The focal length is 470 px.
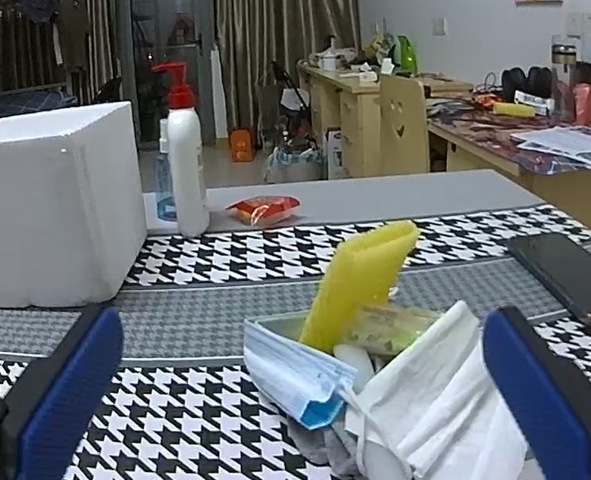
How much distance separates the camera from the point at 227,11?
350.0 centimetres

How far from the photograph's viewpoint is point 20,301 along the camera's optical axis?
1.253 ft

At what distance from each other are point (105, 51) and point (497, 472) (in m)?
4.08

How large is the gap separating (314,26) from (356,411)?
390.0 cm

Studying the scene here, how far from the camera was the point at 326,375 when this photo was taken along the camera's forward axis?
247mm

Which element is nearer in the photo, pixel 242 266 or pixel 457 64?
pixel 242 266

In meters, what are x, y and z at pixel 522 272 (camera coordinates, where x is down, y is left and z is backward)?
(0.037, -0.221, -0.417)

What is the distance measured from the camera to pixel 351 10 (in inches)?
142.47

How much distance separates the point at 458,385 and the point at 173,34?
4.10m

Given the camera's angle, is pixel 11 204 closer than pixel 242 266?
Yes

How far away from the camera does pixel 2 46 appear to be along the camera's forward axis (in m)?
3.33

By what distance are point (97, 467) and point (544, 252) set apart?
429mm

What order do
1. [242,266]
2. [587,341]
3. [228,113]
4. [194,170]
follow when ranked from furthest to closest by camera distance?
[228,113]
[194,170]
[242,266]
[587,341]

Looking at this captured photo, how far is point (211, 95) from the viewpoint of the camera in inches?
155.20

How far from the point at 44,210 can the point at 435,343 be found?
31.2 centimetres

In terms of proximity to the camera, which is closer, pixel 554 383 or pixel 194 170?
pixel 554 383

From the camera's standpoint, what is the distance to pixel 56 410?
0.08m

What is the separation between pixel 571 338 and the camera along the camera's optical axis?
317 millimetres

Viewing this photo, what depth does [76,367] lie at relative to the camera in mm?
88

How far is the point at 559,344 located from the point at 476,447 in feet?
0.43

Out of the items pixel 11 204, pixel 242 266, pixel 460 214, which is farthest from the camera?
pixel 460 214

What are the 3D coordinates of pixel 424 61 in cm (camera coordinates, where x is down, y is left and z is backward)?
(-100.1, -74.0, -243.4)

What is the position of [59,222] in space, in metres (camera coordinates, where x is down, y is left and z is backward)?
(-0.010, 0.195, -0.350)
